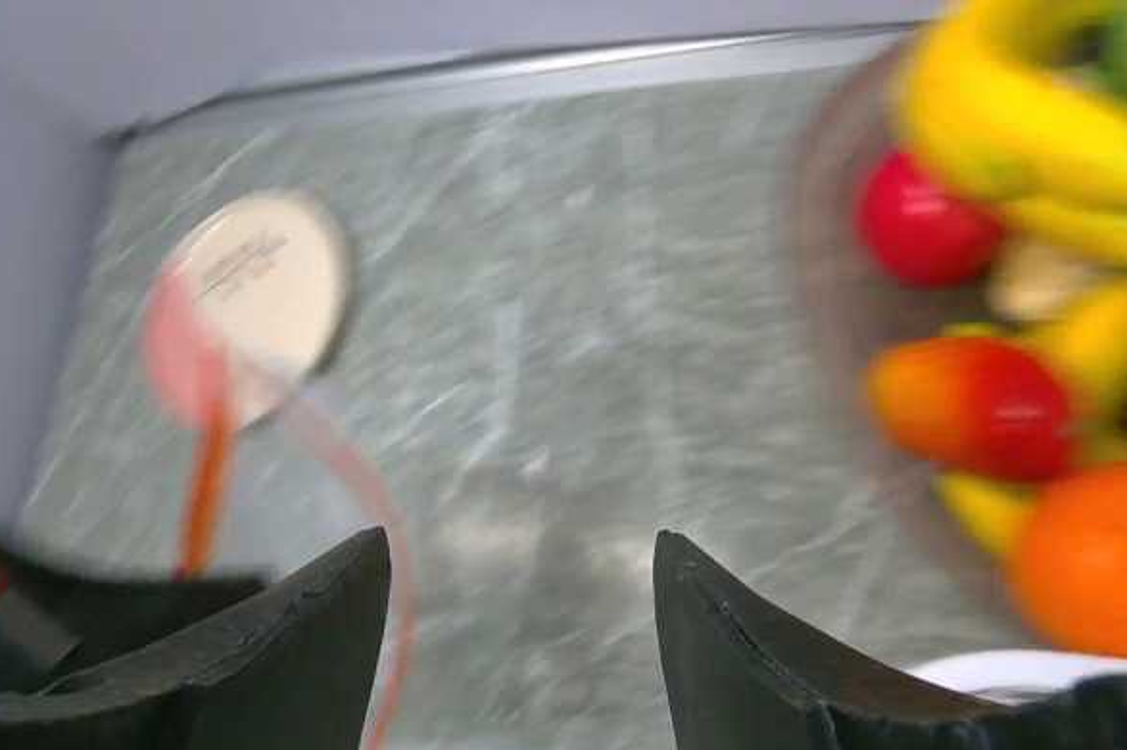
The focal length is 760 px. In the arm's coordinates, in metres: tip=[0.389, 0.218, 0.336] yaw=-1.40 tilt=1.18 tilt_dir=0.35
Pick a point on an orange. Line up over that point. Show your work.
Orange: pixel (1078, 561)
Spot straight below the gripper: (753, 624)
Offset right in the picture ≈ 0.130 m
Offset up in the picture ≈ 0.011 m
Picture right, in the arm's axes = (cos(yaw), sin(yaw)) = (cos(-1.40), sin(-1.40)) = (0.170, -0.985)
Picture up, in the arm's axes = (-sin(yaw), cos(yaw)) = (0.985, 0.170)
Move = offset right × picture right + offset up × picture up = 0.130 × (0.170, -0.985) + 0.011 × (0.985, 0.170) = (0.033, -0.126) m
Target = tip + move = (0.389, 0.218) + (0.033, -0.126) = (0.422, 0.092) m
Length of the move = √(0.033² + (-0.126)²) = 0.130 m
Already lined up (within 0.02 m)? 0.130 ≥ 0.02, so no
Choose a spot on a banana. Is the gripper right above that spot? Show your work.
Banana: pixel (993, 509)
Spot straight below the gripper: (753, 624)
Offset right in the picture ≈ 0.117 m
Offset up in the picture ≈ 0.043 m
Picture right, in the arm's axes = (cos(yaw), sin(yaw)) = (cos(-1.40), sin(-1.40)) = (0.170, -0.985)
Picture up, in the arm's axes = (-sin(yaw), cos(yaw)) = (0.985, 0.170)
Move = offset right × picture right + offset up × picture up = 0.117 × (0.170, -0.985) + 0.043 × (0.985, 0.170) = (0.062, -0.108) m
Target = tip + move = (0.389, 0.218) + (0.062, -0.108) = (0.451, 0.110) m
Length of the move = √(0.062² + (-0.108)²) = 0.125 m
Lined up (within 0.02 m)? 0.125 ≥ 0.02, so no
